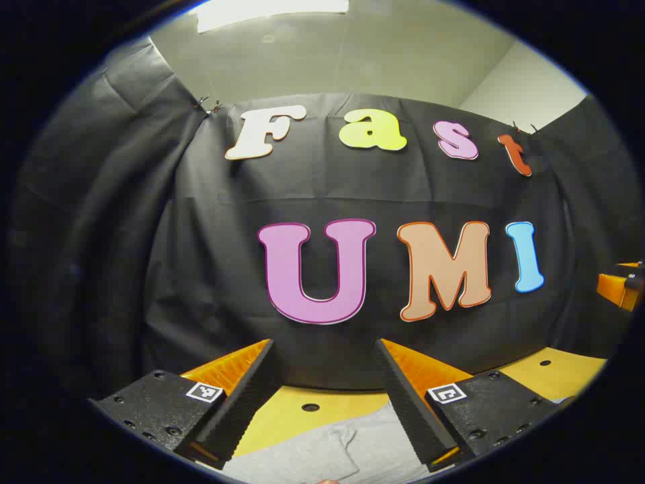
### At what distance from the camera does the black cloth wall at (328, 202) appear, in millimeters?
638 millimeters

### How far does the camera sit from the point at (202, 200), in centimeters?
64.3 centimeters

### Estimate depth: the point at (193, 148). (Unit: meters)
0.681 meters

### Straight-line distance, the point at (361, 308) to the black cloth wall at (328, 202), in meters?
0.368 meters

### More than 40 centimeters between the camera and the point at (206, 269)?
Yep

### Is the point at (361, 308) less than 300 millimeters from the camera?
Nope

